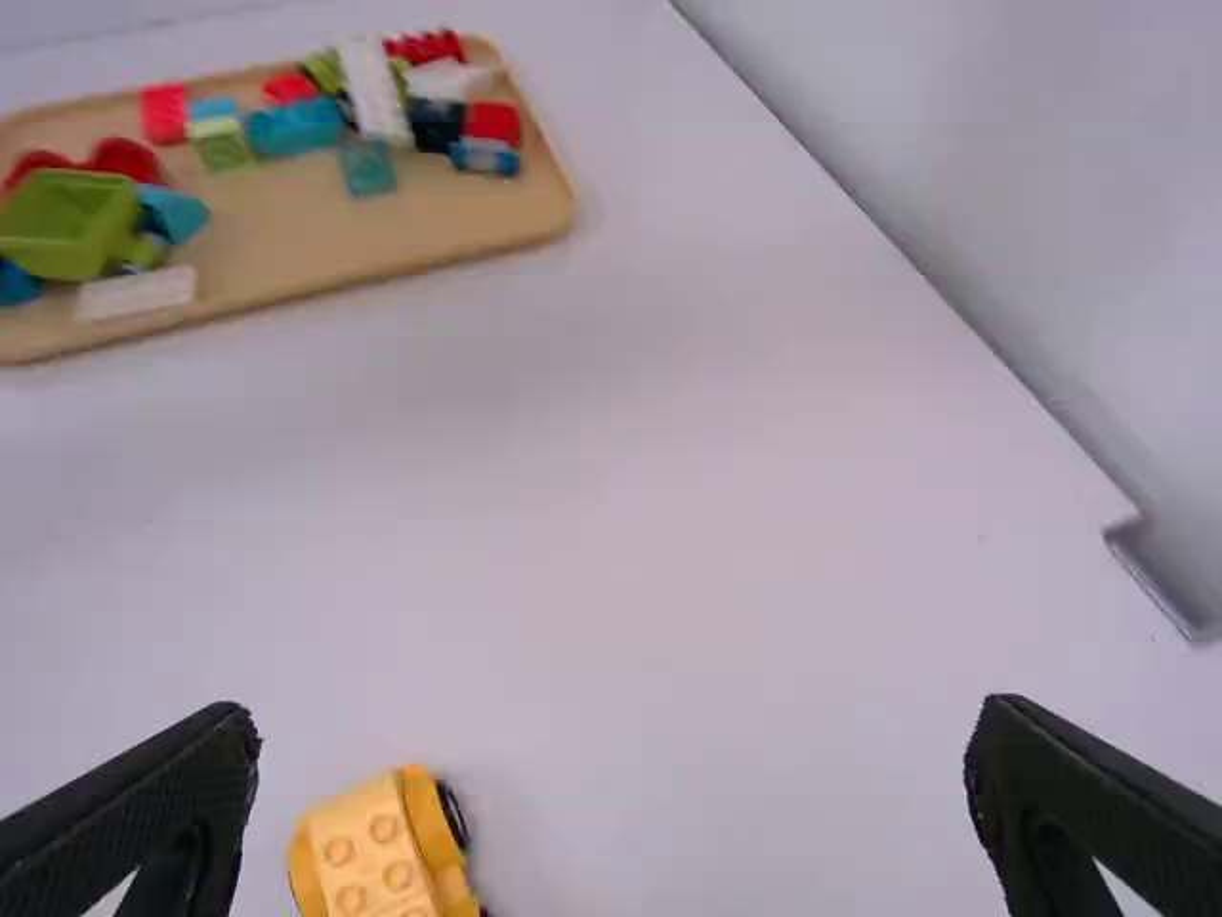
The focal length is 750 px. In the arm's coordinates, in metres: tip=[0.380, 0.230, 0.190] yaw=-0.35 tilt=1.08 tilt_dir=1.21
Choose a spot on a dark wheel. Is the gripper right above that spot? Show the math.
Dark wheel: at (455, 820)
Going straight down, the gripper lands at: (608, 914)
Offset right in the image ≈ -0.057 m
Offset up in the image ≈ 0.029 m
Image right, in the arm's axes = (cos(yaw), sin(yaw)) = (cos(-0.35), sin(-0.35)) = (0.939, -0.343)
Image up, in the arm's axes = (-sin(yaw), cos(yaw)) = (0.343, 0.939)
Move = offset right * image right + offset up * image up = -0.057 * (0.939, -0.343) + 0.029 * (0.343, 0.939) = (-0.044, 0.047) m
Target = tip + move = (0.380, 0.230) + (-0.044, 0.047) = (0.336, 0.277) m
Length of the move = sqrt((-0.044)^2 + 0.047^2) = 0.064 m
Lined up (within 0.02 m)? 0.064 >= 0.02, so no
